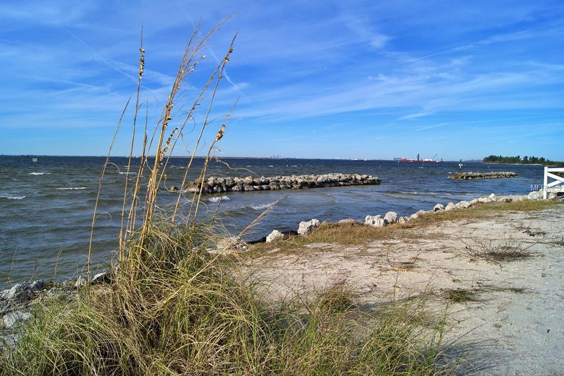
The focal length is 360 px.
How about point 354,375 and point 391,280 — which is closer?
point 354,375

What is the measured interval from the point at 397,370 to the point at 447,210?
36.7 feet

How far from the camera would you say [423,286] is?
4.20 m

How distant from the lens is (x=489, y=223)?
8898 millimetres

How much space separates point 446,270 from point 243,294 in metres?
3.55

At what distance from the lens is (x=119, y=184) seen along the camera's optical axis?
25.1 metres

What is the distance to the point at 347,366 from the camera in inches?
82.7

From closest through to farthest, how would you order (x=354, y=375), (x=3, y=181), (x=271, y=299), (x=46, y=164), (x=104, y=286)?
(x=354, y=375), (x=104, y=286), (x=271, y=299), (x=3, y=181), (x=46, y=164)

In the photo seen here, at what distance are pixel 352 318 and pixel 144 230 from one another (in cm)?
179

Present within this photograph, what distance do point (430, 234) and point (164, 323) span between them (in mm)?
6823

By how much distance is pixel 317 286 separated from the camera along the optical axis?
4188 mm

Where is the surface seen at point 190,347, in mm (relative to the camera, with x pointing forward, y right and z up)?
(2219, -564, -981)

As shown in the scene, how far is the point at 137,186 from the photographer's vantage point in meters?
2.56

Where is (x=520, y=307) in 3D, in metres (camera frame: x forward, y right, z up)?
(3.65, 2.42, -1.21)

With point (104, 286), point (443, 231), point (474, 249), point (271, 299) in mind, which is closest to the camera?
point (104, 286)

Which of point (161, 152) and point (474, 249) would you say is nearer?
point (161, 152)

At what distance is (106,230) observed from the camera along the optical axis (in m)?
9.84

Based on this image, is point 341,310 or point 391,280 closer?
point 341,310

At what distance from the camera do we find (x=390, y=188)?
29.1 metres

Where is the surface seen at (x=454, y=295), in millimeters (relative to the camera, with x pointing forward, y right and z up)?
(3838, 1833, -1141)

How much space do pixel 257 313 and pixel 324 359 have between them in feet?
1.72

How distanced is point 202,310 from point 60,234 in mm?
9250

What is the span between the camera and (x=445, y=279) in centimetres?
449
